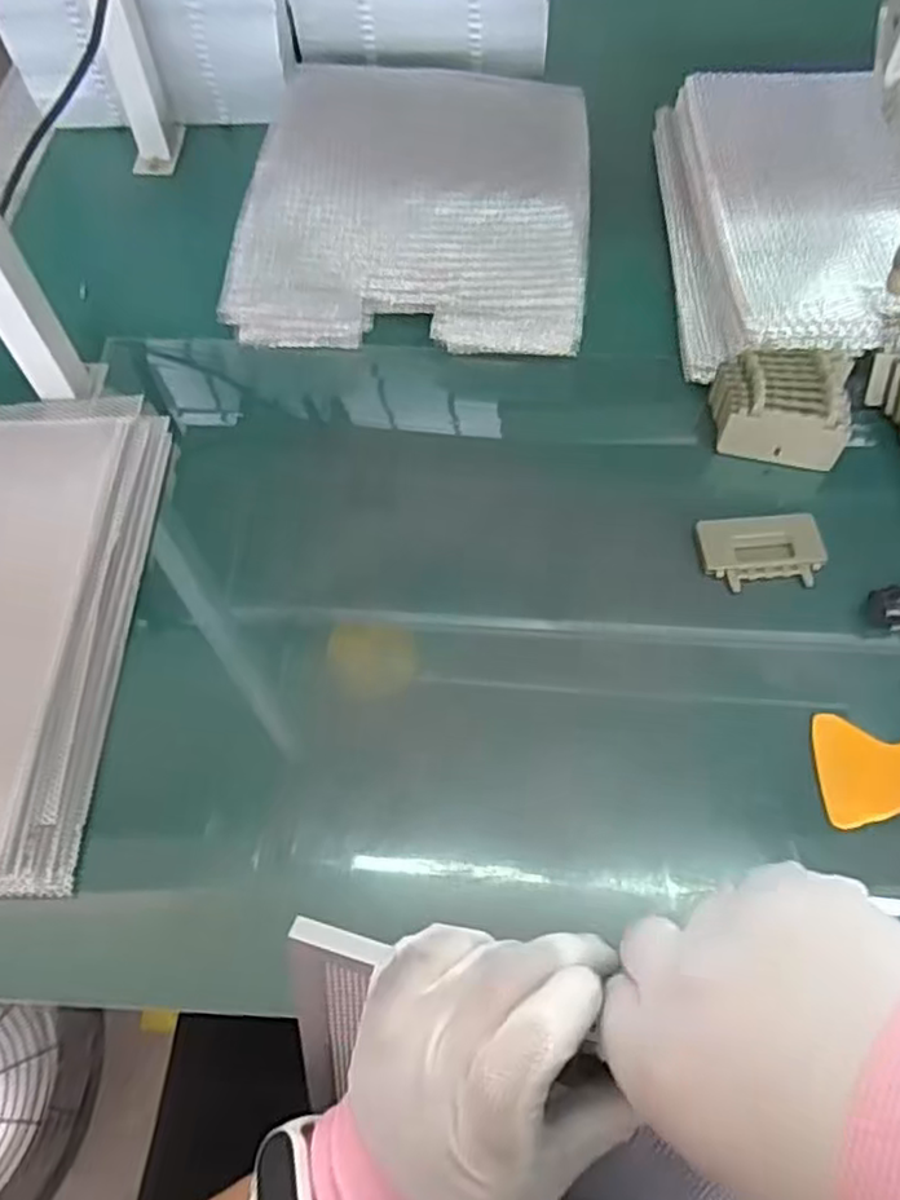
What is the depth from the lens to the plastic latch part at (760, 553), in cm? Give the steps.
Opposite edges: (699, 558), (825, 548)
Physical size across the line of sight ≈ 9.0 cm
Apparent size = √((825 − 699)² + (558 − 548)²) = 126 px
Focal length ≈ 810 px
Depth = focal length × physical size ÷ apparent size = 810 × 9.0 ÷ 126 = 57.9 cm
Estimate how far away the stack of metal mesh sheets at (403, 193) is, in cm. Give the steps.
Opposite edges: (239, 211), (590, 209)
Physical size across the line of sight ≈ 31.0 cm
Apparent size = √((590 − 239)² + (211 − 209)²) = 351 px
Depth = focal length × physical size ÷ apparent size = 810 × 31.0 ÷ 351 = 71.5 cm
